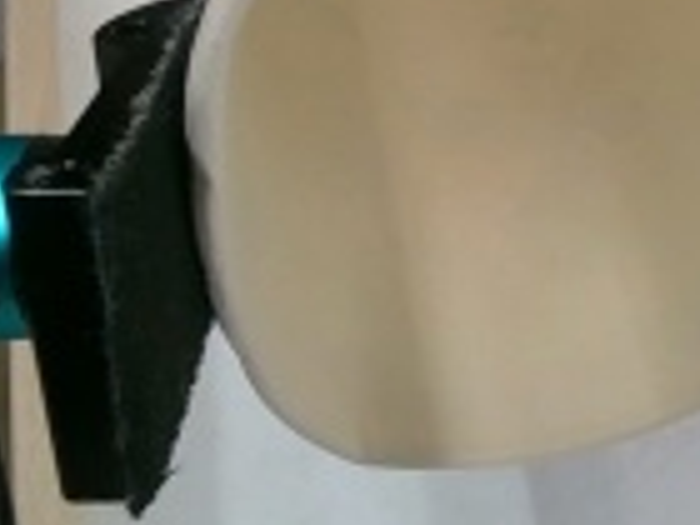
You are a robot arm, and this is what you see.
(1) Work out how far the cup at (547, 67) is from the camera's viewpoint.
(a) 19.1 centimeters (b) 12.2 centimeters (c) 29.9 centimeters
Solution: b
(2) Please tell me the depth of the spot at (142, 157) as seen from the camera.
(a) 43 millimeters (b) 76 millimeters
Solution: b
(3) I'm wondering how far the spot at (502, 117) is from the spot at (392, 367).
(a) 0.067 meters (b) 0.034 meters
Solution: b
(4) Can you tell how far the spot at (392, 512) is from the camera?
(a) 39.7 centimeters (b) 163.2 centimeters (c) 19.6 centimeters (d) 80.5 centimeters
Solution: c
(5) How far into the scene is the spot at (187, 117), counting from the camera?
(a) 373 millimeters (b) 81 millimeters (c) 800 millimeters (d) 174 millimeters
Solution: b
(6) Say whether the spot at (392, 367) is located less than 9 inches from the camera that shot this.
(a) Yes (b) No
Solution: a
